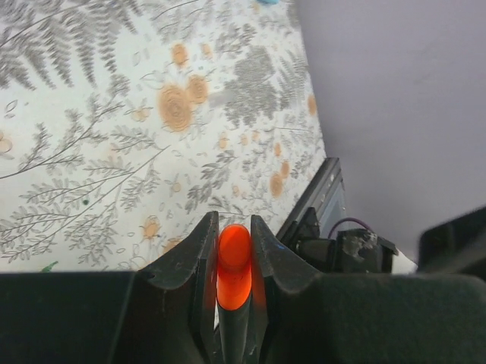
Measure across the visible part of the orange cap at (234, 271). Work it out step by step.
Physical span ≈ 4.0 cm
Opposite edges: (234, 224), (234, 309)
Apparent span = 309 - 224 = 85 px
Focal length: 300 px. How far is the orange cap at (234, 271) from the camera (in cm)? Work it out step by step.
Depth = focal length * physical span / apparent span = 300 * 4.0 / 85 = 14.1 cm
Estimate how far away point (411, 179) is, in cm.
63.8
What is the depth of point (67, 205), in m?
0.207
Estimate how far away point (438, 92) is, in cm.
52.8
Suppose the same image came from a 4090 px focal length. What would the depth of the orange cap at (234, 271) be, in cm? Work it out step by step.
Depth = focal length * physical span / apparent span = 4090 * 4.0 / 85 = 192.5 cm
